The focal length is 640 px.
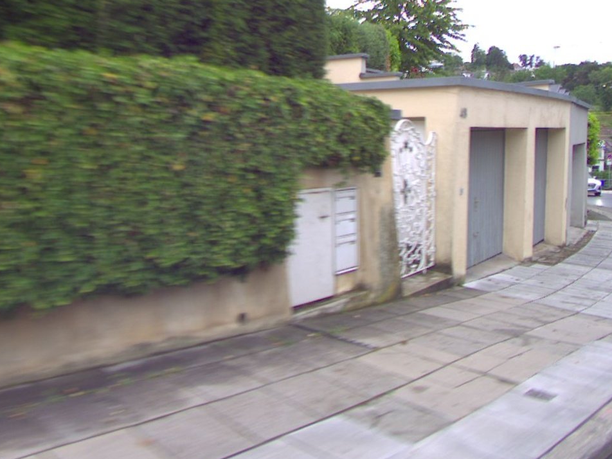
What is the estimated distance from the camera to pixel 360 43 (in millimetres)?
18464

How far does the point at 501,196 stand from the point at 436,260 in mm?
2851

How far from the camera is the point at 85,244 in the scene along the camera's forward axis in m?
3.96

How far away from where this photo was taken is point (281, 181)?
17.1 feet

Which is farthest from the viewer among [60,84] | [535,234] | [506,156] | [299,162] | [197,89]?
[535,234]

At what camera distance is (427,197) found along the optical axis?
8318 mm

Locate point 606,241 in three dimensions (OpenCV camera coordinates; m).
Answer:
(6.30, 0.20, 15.00)

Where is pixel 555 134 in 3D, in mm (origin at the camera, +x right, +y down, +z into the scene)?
(4841, -1856, 13524)

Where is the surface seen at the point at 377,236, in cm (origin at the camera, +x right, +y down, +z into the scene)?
(72, 6, 694)

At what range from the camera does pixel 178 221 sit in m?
4.48

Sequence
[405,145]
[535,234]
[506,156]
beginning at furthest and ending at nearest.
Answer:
[535,234]
[506,156]
[405,145]

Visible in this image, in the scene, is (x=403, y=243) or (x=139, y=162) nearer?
(x=139, y=162)

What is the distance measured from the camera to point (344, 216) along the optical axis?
6.55 m

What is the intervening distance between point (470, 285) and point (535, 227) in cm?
328

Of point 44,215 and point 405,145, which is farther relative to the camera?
point 405,145

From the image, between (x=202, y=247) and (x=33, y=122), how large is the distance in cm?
151

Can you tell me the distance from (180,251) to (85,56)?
4.74ft

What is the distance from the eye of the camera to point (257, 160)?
5053 millimetres

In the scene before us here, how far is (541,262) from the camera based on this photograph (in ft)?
36.3

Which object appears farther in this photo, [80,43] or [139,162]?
[80,43]

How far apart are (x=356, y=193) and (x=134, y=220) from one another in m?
3.09

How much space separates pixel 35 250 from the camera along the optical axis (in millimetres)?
3661

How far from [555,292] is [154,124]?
6215 millimetres
